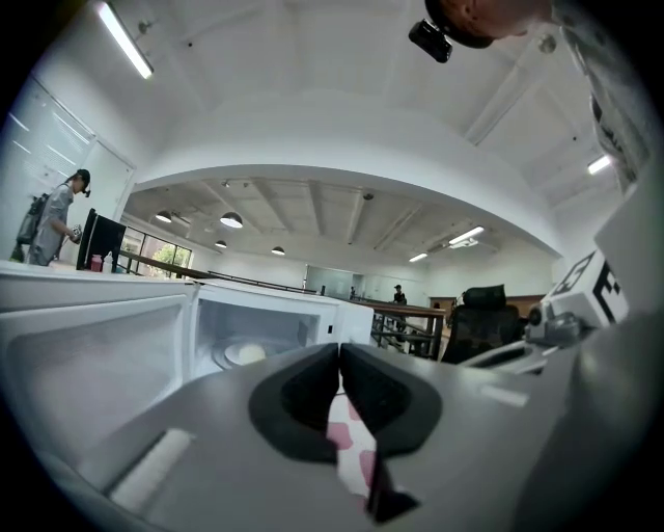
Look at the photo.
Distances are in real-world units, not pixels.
how far apart pixel column 296, row 236 and pixel column 236, row 320

Taking depth into account, pixel column 296, row 236 and pixel column 236, row 320 are 4.867 m apart.

From the camera, how far is the dish near column 245, row 354?

The dish near column 245, row 354 is at a depth of 0.367 m.

Kindly provide the distance between pixel column 409, row 151 and the dish near column 245, row 354.

Taking depth into account, pixel column 409, row 151 and the dish near column 245, row 354 are 2.252 m apart.

If you measured straight from pixel column 239, row 253 to pixel column 389, row 362 with a ruler, what would you get?

The estimated distance from pixel column 389, row 362 to pixel column 239, row 253 is 5.804 m.

Pixel column 409, row 151: less than 0.95 m from camera?

Nope

Is the camera closer to pixel column 296, row 236 than to pixel column 358, row 137?

Nope

Depth-wise, how much farther is pixel column 236, row 320 than pixel column 388, row 391?

The depth gap between pixel column 388, row 391 and the farther pixel column 236, row 320 is 0.449 m.

What is the distance between the camera and pixel column 389, row 362?

Pixel column 389, row 362 sits 0.076 m from the camera.

